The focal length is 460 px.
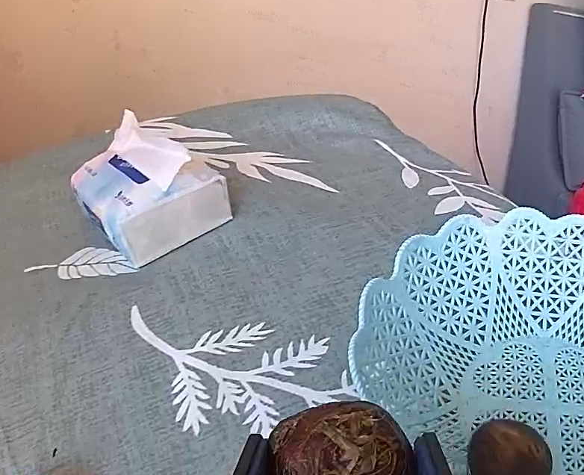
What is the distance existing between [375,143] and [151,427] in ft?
1.18

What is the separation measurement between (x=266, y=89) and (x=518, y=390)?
1.07 metres

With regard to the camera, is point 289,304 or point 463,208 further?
point 463,208

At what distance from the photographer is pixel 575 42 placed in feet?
4.01

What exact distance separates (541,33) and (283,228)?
137.1 cm

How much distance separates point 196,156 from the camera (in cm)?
47.3

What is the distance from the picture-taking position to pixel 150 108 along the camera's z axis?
1.07 meters

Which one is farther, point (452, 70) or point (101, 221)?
point (452, 70)

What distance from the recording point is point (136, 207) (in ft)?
1.03

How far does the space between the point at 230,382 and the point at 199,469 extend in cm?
5.4

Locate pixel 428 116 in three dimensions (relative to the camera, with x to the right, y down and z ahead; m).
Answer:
(0.409, -0.387, 1.355)

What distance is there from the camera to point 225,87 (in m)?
1.12

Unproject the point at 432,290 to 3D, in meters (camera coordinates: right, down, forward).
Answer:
(0.078, 0.028, 0.247)

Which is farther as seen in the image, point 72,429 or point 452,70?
point 452,70

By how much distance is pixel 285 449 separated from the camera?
0.10 meters

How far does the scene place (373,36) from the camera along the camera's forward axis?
1.17m

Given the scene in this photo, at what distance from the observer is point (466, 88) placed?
1.34 metres
